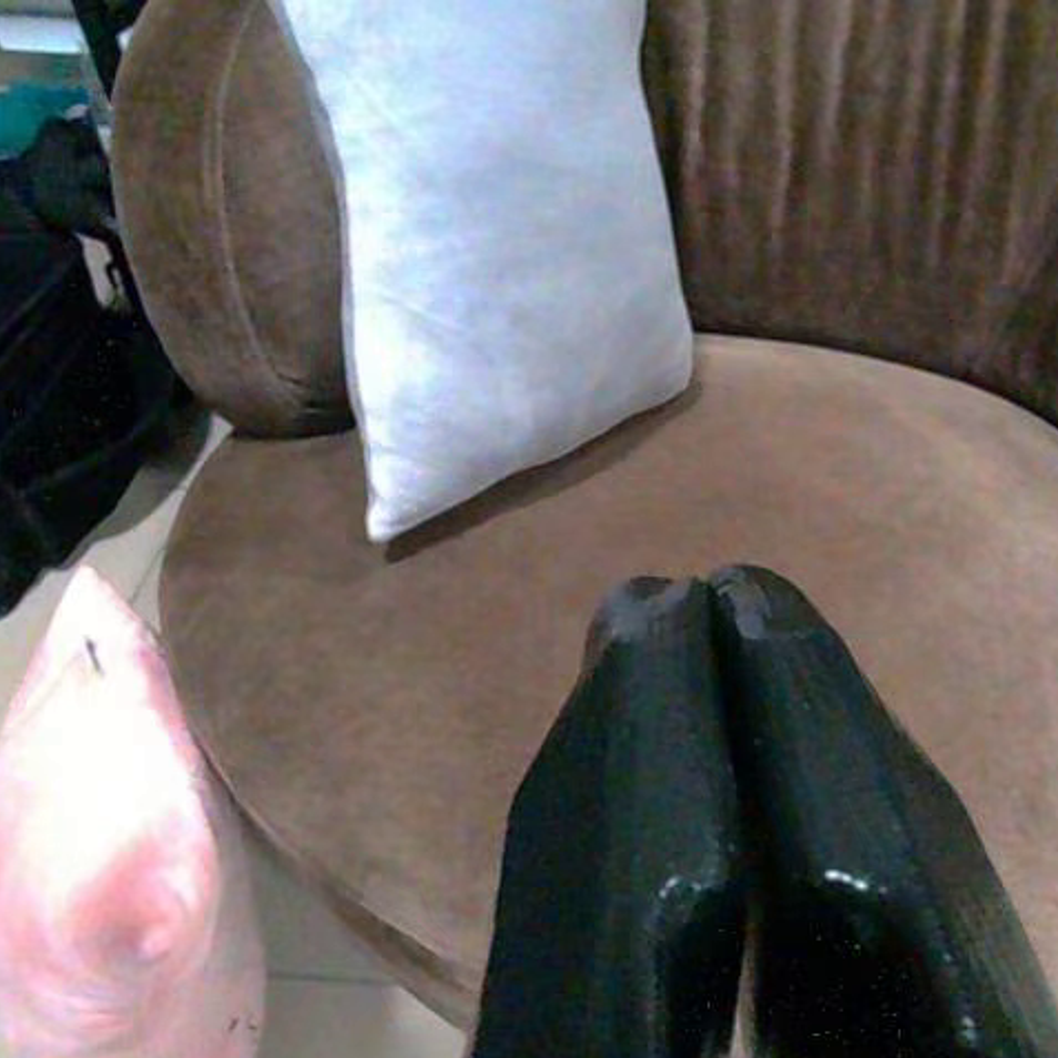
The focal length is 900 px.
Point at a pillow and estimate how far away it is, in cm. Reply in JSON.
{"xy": [520, 320], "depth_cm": 48.2}
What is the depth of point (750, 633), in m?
0.077
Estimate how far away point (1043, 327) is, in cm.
64.5
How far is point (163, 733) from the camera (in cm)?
51.2
